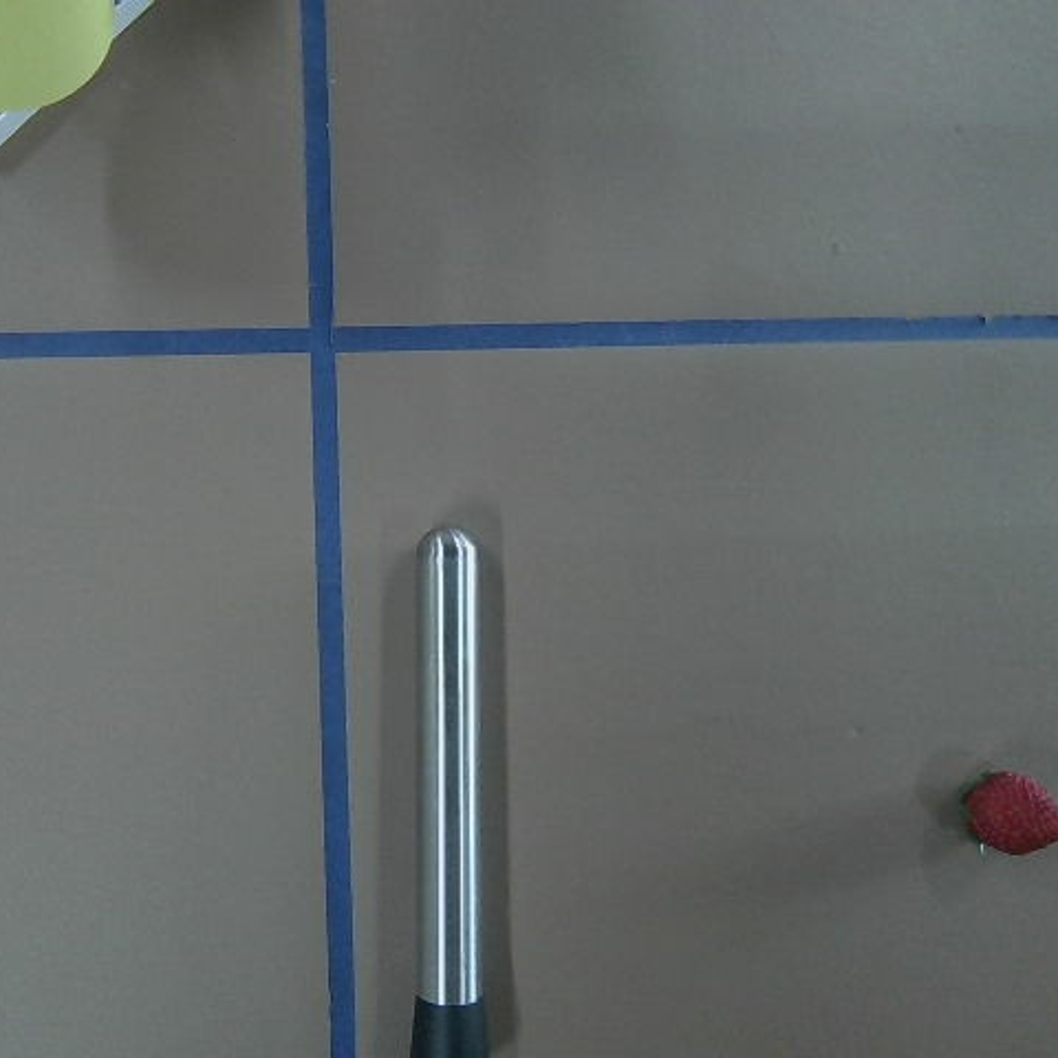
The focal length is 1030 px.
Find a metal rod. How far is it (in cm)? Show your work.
Position in the image: (448, 552)
Endpoints: (450, 530), (450, 1003)
Apparent span = 1003 - 530 = 473 px
Real span ≈ 17.2 cm
Distance = focal length × real span / apparent span = 1030 × 17.2 / 473 = 37.5 cm
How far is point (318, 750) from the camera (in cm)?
39.1
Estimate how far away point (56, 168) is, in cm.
39.0
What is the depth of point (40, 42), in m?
0.298
